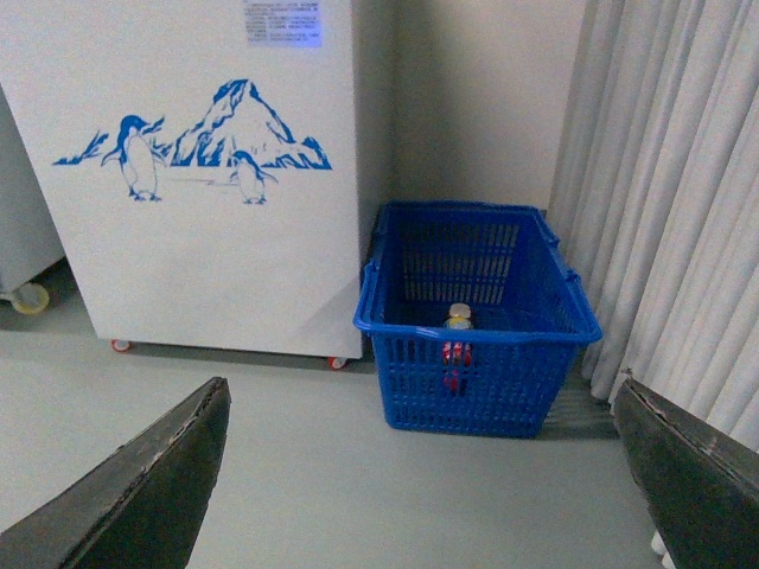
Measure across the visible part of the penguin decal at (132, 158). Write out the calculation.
Real span ≈ 12.8 cm
Opposite edges: (129, 196), (137, 116)
Span in the image = √((137 − 129)² + (196 − 116)²) = 80 px
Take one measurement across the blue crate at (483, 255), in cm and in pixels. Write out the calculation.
Real span ≈ 33.1 cm
Opposite edges: (358, 310), (599, 327)
Span in the image = √((599 − 358)² + (327 − 310)²) = 242 px
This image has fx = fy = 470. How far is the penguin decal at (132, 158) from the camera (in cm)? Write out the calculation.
Distance = focal length × real span ÷ span in the image = 470 × 12.8 ÷ 80 = 75.2 cm
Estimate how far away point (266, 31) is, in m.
0.609
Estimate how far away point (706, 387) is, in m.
0.537
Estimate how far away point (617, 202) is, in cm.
78.6
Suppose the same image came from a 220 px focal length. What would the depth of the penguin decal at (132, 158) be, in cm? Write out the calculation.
Distance = focal length × real span ÷ span in the image = 220 × 12.8 ÷ 80 = 35.2 cm
